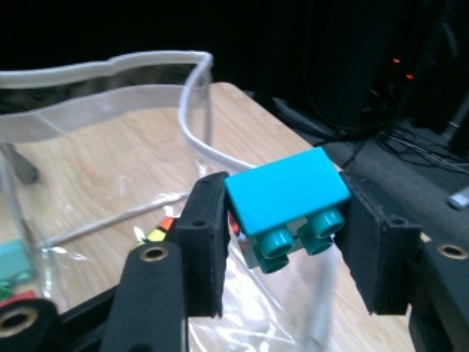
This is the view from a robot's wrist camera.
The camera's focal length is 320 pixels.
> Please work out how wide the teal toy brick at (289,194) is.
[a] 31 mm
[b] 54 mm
a
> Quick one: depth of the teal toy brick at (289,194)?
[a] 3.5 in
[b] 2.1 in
a
